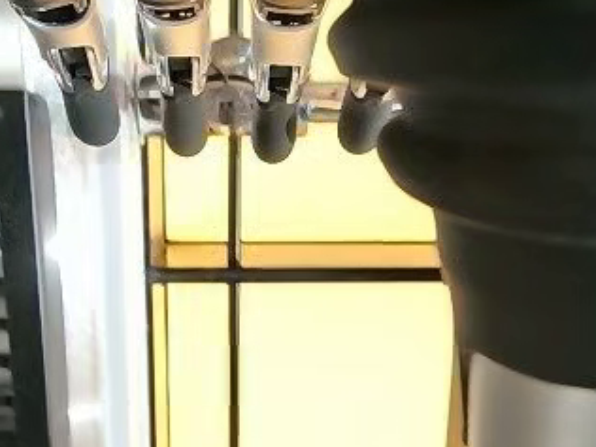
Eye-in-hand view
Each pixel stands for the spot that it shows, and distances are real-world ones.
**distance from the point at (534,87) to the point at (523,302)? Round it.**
That's roughly 2 cm.

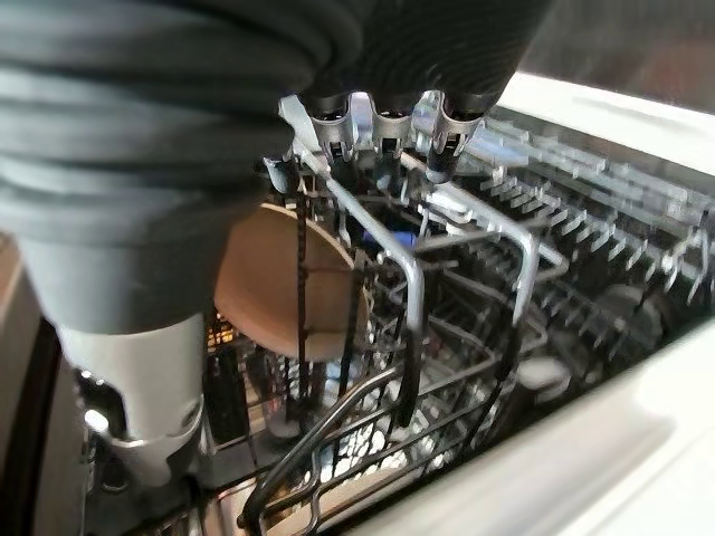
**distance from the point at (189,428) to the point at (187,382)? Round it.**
That's roughly 2 cm.

